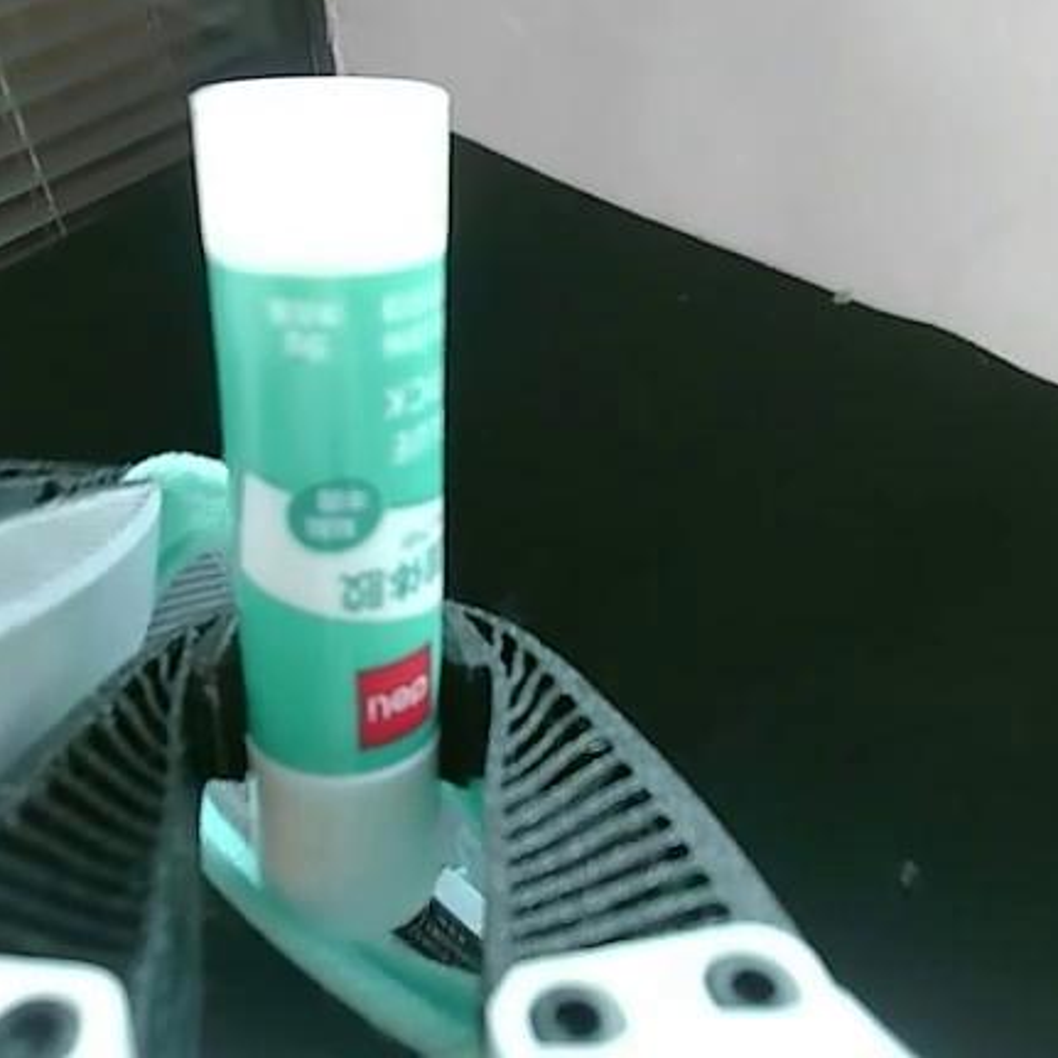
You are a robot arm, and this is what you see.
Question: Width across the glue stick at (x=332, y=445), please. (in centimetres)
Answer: 2.2 centimetres

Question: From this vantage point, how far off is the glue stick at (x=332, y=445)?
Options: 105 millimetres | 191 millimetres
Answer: 105 millimetres

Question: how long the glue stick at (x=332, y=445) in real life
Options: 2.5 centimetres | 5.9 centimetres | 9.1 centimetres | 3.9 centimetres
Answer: 9.1 centimetres

